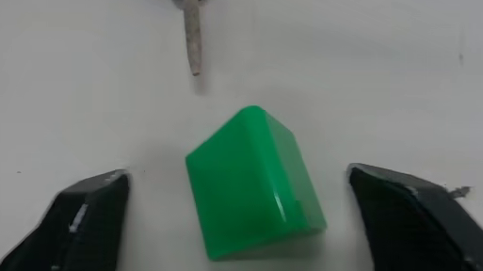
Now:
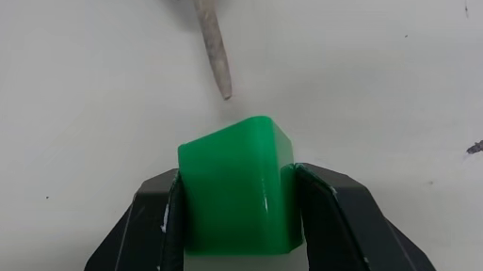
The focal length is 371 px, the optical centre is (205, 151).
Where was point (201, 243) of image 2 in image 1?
moved
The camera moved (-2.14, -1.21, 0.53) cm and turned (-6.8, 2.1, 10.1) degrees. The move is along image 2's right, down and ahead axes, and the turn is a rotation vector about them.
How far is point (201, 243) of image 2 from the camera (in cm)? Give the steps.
In image 1: it moved, so can't triangulate
Estimated depth ≈ 8.5 cm
